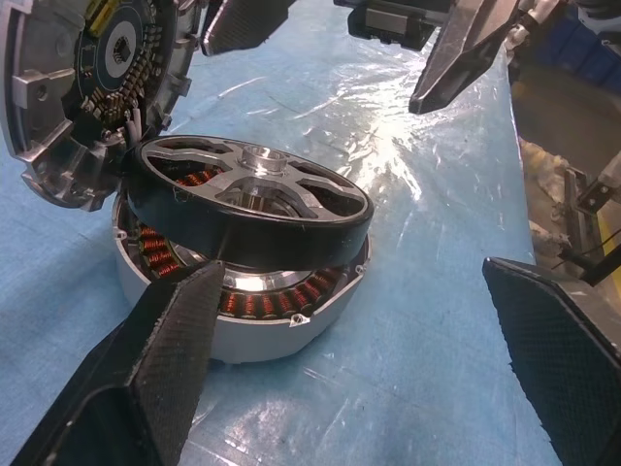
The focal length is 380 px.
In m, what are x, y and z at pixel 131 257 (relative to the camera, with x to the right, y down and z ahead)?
(-0.054, 0.007, 0.115)

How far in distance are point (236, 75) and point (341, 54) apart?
13.6 centimetres

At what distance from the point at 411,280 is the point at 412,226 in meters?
0.04

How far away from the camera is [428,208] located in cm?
22.9

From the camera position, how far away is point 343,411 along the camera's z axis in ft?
0.41

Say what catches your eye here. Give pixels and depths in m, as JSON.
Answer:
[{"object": "spoked rotor", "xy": [255, 184], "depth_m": 0.136}, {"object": "motor housing", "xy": [255, 321], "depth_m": 0.105}]

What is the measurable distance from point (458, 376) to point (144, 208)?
0.13 meters

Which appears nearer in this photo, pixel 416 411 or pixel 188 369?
pixel 188 369

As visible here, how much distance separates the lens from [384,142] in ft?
0.92

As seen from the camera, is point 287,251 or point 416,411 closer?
point 287,251

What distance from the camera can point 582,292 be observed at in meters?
0.07

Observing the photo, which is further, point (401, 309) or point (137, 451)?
point (401, 309)

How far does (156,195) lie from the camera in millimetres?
104

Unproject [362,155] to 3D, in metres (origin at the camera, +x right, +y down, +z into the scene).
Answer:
(0.034, -0.053, 0.256)

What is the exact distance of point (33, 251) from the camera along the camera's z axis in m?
0.14

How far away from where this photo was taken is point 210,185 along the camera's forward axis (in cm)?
11.7

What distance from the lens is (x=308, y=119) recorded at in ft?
0.89

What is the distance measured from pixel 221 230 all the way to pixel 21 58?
0.05m
